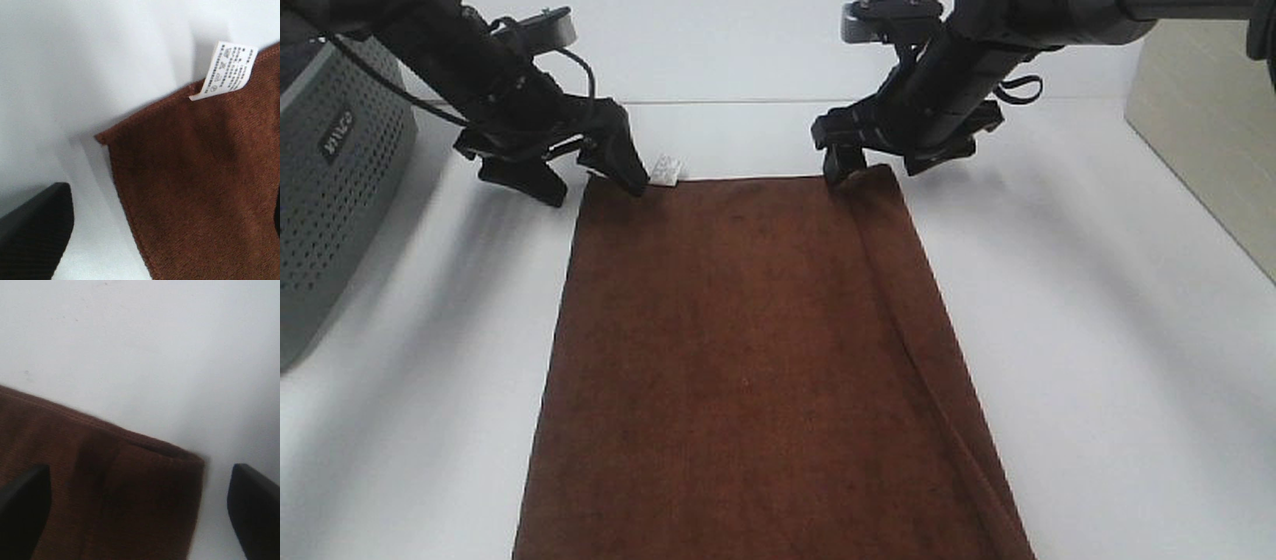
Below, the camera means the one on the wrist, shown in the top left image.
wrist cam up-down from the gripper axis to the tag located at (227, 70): 48 mm up
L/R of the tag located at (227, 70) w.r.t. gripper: right
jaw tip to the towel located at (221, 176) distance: 42 mm
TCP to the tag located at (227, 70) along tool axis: 43 mm
